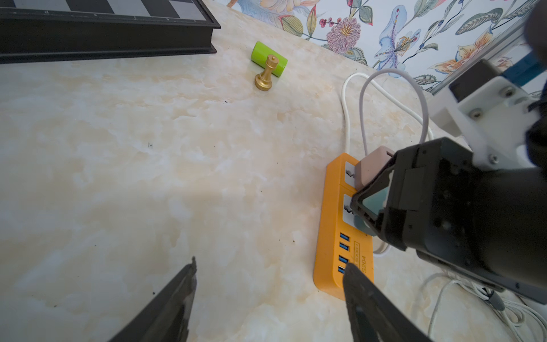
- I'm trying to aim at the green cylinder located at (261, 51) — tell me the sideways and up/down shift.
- 1.6 centimetres to the left / 10.3 centimetres up.
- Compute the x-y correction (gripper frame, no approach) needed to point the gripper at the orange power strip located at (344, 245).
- 7.4 centimetres to the right / 6.5 centimetres down.
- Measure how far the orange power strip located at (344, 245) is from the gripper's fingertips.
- 12.5 centimetres.
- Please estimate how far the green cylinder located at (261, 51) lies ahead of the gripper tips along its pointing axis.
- 29.1 centimetres.
